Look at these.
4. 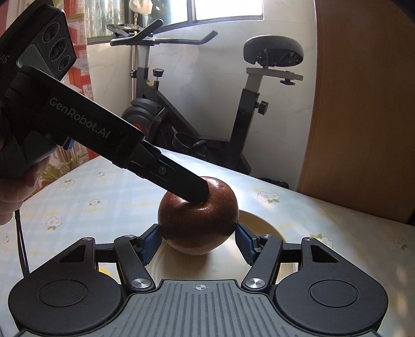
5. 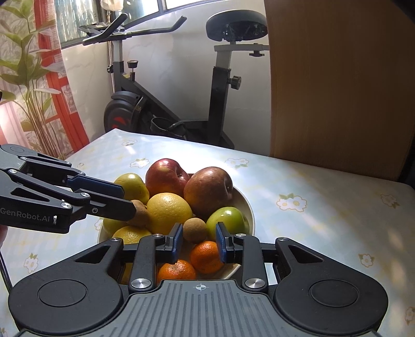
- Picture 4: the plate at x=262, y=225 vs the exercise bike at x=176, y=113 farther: the exercise bike
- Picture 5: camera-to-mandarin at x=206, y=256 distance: 17.8 cm
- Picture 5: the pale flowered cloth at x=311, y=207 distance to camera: 24.2 cm
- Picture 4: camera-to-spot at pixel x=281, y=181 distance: 101.7 cm
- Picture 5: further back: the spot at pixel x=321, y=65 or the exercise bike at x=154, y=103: the exercise bike at x=154, y=103
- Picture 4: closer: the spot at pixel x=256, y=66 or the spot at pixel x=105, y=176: the spot at pixel x=105, y=176
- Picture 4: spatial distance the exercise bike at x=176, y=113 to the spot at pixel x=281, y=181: 66.4 cm
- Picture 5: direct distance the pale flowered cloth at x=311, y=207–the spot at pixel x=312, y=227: 3.7 cm
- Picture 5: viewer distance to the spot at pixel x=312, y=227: 21.5 cm
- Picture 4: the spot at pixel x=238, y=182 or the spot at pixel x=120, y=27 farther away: the spot at pixel x=120, y=27
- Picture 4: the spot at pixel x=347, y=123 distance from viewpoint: 25.5 cm
